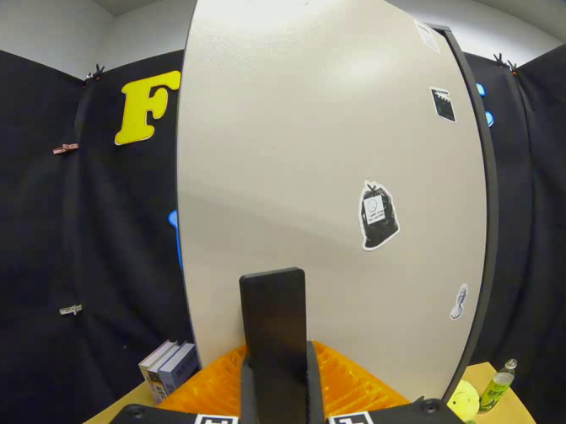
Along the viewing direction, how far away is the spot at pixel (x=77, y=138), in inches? Around 32.3 in
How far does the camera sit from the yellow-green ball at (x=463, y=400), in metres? Around 0.363 m
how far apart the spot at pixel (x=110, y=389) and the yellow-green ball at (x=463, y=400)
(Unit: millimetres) Around 1234 mm
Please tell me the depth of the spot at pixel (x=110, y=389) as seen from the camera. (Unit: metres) Around 0.734 m
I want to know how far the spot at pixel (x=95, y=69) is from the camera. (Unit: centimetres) Around 85.0 cm
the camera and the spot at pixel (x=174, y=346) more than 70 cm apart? No
